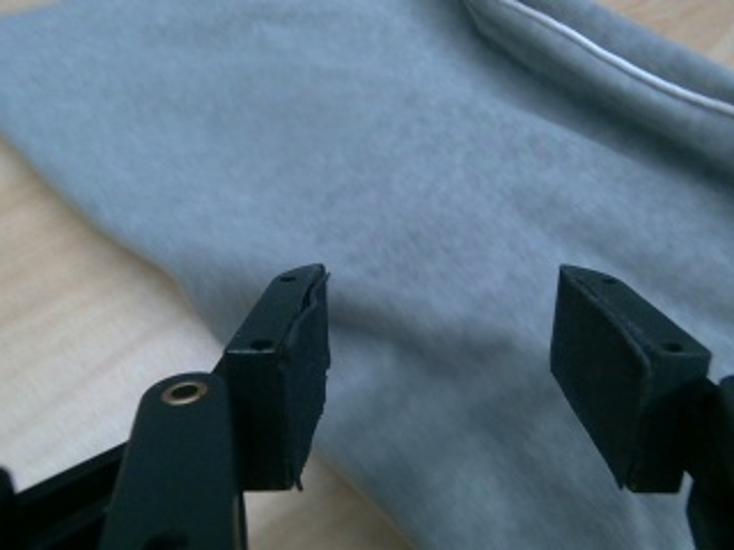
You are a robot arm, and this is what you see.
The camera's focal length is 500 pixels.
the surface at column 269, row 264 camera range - 0.159 m
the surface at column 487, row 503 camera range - 0.118 m
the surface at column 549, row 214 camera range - 0.173 m
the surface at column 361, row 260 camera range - 0.164 m
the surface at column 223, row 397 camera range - 0.067 m
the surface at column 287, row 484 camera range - 0.075 m
